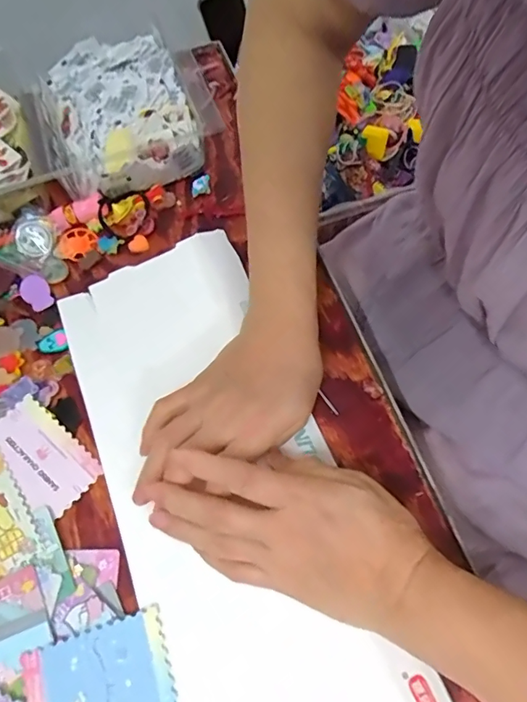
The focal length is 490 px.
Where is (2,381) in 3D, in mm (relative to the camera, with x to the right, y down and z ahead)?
(-204, 24, 384)

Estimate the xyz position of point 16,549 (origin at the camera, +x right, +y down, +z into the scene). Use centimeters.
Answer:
(-16.8, 13.6, 33.6)

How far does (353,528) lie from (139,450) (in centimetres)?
16.4

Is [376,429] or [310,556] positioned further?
[376,429]

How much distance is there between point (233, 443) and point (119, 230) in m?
0.238

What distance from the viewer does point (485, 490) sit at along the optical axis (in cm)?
38.8

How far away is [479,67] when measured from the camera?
0.677 feet

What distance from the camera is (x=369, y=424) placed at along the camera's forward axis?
0.362 meters

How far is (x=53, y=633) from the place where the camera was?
313 millimetres

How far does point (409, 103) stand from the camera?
0.767 m

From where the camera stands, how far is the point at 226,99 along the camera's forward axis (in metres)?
0.515

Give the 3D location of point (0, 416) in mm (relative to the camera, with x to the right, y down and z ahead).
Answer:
(-200, 50, 373)

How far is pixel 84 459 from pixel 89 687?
0.468 ft

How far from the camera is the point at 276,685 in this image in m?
0.298

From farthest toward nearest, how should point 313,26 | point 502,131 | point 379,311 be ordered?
point 379,311 → point 313,26 → point 502,131

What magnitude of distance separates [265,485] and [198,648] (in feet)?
0.381

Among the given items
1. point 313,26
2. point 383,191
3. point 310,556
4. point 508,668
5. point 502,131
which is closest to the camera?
point 502,131

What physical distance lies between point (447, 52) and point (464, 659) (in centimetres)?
29.3

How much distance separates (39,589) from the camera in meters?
0.324

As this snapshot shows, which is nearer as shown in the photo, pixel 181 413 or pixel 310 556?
pixel 310 556

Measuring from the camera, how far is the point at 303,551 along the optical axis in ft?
0.938

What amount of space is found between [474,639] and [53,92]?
0.584 metres

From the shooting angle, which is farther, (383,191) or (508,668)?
(383,191)
